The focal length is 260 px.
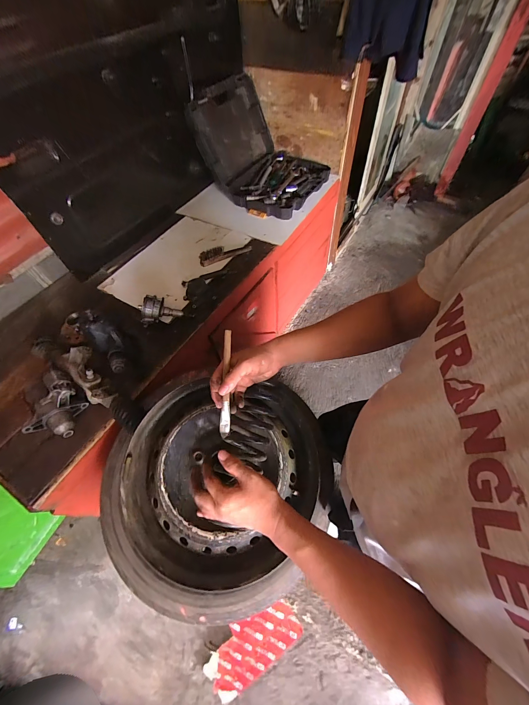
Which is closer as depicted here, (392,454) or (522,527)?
(522,527)

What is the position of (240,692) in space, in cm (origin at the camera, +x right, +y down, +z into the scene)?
(-8.8, 123.4, 95.7)

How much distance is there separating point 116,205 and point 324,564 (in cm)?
127.2

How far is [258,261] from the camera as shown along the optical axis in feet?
3.427

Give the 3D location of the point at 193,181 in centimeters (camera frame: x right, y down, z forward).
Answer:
(-35.0, -84.1, 129.3)

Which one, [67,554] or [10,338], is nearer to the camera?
[10,338]

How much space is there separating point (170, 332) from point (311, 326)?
0.629 metres

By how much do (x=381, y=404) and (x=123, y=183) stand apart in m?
1.195

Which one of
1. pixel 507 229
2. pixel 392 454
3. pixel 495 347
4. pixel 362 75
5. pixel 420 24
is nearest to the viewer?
pixel 495 347

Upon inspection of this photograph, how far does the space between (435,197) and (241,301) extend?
6.436 ft

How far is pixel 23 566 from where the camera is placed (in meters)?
1.031

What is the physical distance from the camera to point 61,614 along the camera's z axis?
1.065 meters

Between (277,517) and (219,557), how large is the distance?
0.232 meters

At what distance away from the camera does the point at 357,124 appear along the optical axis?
1.317 m

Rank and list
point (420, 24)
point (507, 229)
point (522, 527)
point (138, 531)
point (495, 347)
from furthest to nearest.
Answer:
1. point (420, 24)
2. point (138, 531)
3. point (507, 229)
4. point (495, 347)
5. point (522, 527)

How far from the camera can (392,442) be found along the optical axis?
0.303 m

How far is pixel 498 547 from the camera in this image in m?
0.171

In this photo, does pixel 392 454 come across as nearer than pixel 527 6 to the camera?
Yes

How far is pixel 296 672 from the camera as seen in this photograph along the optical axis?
971 mm

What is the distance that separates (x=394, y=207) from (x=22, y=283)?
7.971ft

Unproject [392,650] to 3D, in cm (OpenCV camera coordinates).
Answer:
(12.2, 28.3, 25.0)

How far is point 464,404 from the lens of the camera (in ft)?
0.717

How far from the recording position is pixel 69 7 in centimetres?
68.6
